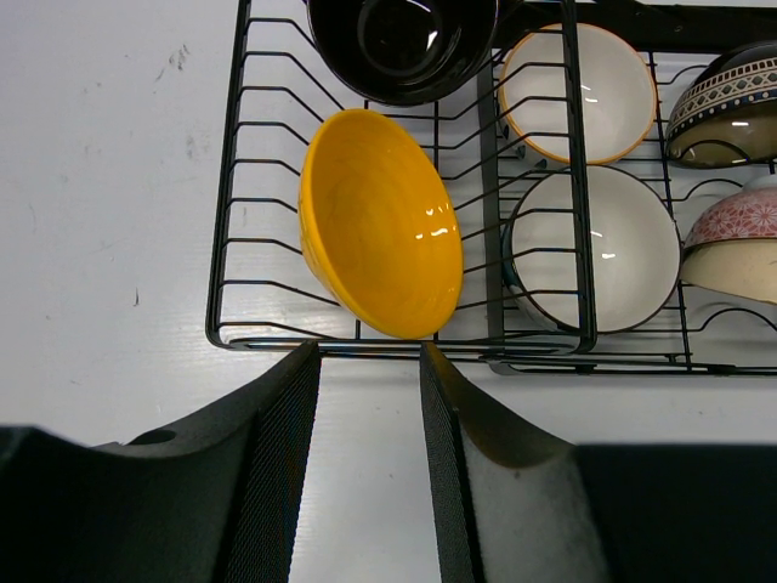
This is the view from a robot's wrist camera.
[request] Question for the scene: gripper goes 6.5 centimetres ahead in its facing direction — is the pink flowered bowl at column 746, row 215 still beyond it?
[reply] yes
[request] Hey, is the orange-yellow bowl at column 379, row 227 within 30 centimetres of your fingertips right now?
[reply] yes
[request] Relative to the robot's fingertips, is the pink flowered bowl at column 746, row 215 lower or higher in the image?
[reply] The pink flowered bowl at column 746, row 215 is higher in the image.
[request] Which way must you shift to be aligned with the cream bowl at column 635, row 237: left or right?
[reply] I'd say right.
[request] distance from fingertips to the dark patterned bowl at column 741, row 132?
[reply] I'd put it at 39.8 centimetres.
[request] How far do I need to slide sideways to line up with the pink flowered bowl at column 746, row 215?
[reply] 23.4 centimetres to the right.
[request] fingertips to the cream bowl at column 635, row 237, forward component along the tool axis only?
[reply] I'd say 15.1 centimetres.
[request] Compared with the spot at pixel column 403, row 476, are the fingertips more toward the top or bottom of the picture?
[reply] The fingertips are nearer the top of the picture than the spot at pixel column 403, row 476.
